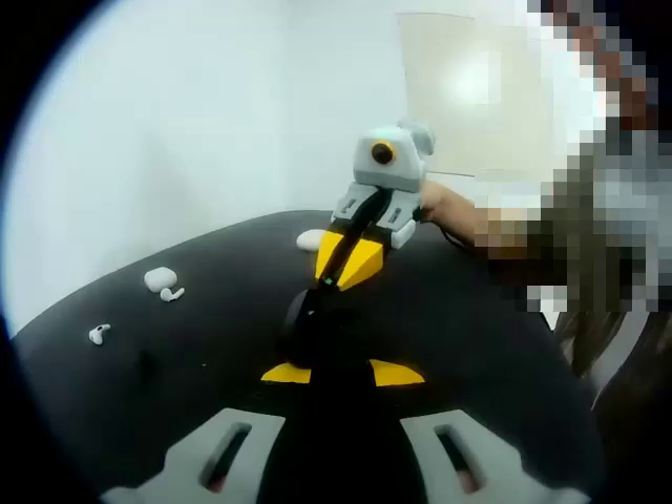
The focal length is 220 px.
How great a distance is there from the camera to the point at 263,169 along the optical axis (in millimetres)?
719

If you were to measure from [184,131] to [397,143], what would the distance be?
0.56 metres

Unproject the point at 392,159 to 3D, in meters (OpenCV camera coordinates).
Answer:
(0.048, -0.095, 0.198)

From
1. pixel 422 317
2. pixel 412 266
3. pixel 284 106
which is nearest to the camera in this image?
pixel 422 317

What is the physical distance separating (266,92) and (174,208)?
21.05 inches

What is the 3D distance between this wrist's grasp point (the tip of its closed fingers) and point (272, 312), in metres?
0.08

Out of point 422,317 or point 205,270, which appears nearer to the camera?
point 422,317

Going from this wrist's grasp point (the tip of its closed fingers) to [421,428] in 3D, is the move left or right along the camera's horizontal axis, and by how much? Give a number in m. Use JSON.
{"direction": "right", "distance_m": 0.026}

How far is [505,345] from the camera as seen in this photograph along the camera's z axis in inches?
4.58

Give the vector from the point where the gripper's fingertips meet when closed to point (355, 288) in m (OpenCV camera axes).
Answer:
(0.015, -0.020, 0.096)

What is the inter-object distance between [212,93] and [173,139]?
0.634 ft

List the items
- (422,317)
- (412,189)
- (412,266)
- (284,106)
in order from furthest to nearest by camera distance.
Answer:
(284,106) > (412,266) > (412,189) > (422,317)

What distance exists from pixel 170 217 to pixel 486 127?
1.01 meters

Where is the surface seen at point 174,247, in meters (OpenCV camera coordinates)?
(-0.401, -0.024, 0.419)

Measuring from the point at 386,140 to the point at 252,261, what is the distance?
237 millimetres

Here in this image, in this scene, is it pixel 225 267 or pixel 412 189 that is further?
pixel 225 267

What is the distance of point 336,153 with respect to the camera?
76.1 centimetres

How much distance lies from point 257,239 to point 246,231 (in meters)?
0.12

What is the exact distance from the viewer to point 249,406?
0.201ft

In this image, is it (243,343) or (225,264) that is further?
(225,264)

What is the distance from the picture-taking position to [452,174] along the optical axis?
2.222ft

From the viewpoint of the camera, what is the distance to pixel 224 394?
3.72 inches

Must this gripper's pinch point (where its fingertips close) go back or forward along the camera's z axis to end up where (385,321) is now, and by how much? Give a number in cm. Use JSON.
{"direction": "forward", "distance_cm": 3.9}

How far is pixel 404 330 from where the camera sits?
0.15 m

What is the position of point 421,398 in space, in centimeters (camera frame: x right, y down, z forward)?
(2.9, 5.2, 6.6)

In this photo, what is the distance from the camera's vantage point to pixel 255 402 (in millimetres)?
64

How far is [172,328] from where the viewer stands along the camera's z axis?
14.6 centimetres
